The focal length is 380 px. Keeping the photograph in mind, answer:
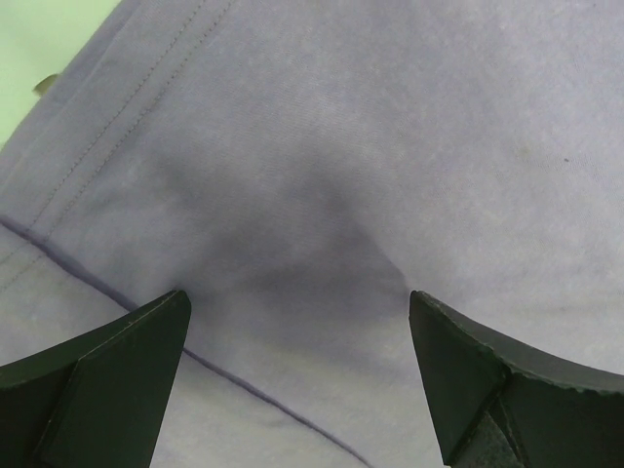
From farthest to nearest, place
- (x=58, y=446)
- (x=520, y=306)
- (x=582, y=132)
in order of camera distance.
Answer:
(x=520, y=306)
(x=582, y=132)
(x=58, y=446)

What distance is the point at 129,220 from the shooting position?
140 mm

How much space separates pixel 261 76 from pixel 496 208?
0.341ft

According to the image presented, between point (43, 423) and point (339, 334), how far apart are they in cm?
11.1

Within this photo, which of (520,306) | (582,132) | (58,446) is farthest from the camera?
(520,306)

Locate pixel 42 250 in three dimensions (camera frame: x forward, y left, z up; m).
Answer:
(0.141, 0.103, -0.005)

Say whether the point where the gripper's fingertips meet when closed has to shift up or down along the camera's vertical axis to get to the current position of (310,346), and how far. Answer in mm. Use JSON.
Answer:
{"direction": "down", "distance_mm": 23}

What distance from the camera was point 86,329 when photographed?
152 mm

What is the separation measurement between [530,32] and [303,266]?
0.390 feet

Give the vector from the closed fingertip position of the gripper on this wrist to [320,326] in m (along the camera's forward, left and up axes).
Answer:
(0.012, -0.009, -0.013)

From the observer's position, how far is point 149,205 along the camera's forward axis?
139mm

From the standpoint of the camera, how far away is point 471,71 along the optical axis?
136mm

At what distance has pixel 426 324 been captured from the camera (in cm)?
12.6

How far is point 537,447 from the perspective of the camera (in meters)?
0.065

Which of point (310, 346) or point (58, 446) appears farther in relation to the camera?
point (310, 346)

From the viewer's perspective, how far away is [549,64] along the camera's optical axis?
0.452 feet

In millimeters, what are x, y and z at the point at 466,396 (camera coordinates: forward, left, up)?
(94, -37, -40)

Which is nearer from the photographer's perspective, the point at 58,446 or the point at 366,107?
the point at 58,446

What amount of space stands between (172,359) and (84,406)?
0.051 metres

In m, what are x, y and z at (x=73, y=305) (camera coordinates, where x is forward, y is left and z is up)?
(0.148, 0.096, -0.027)

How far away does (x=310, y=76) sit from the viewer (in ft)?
0.432

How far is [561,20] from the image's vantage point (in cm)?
13.4

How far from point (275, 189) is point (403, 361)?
0.095 meters

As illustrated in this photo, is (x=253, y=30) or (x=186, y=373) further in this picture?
(x=186, y=373)

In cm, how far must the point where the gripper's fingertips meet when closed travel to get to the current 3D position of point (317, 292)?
1.1

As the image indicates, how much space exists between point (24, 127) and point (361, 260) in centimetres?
12.9

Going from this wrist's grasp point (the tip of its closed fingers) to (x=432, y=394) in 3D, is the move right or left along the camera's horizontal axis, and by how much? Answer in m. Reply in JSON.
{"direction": "right", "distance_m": 0.045}
